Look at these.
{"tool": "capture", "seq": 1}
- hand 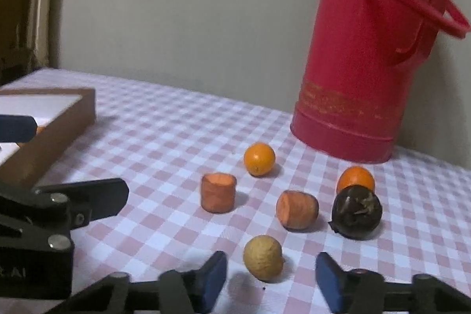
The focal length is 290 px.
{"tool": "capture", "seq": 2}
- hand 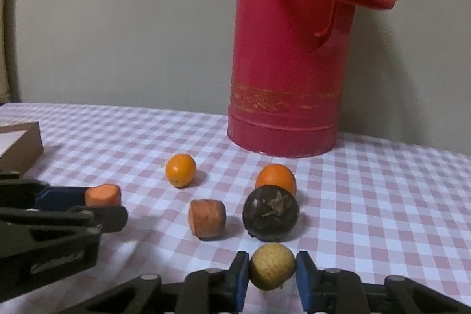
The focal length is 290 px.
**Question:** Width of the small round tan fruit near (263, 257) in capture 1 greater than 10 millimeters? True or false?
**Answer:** True.

